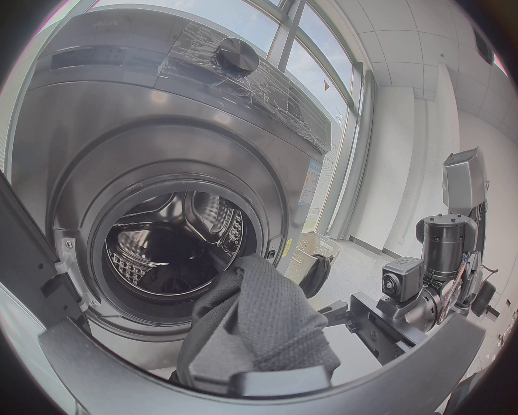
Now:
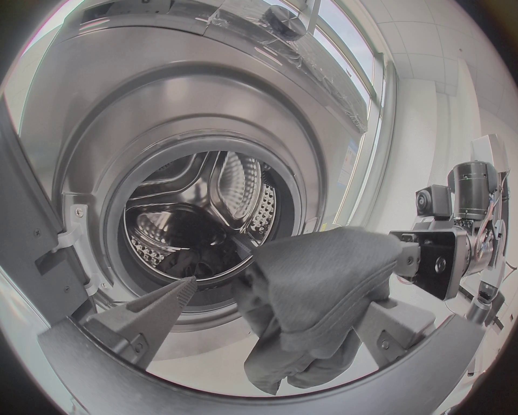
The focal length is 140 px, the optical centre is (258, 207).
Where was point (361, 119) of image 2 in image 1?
[322, 141]
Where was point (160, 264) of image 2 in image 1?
[141, 279]
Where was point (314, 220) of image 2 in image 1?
[280, 237]
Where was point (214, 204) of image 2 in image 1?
[190, 221]
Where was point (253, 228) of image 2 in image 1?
[229, 241]
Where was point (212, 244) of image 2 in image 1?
[191, 258]
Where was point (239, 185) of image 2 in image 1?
[214, 204]
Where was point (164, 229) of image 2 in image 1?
[144, 246]
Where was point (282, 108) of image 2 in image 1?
[234, 146]
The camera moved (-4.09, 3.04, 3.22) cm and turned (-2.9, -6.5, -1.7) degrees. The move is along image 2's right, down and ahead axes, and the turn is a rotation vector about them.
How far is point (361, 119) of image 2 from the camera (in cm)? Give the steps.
In image 1: (322, 141)
Lens distortion: too large to triangulate
Depth ≈ 24.0 cm
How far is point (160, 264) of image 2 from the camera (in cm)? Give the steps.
In image 1: (141, 279)
Lens distortion: too large to triangulate
Depth ≈ 35.2 cm
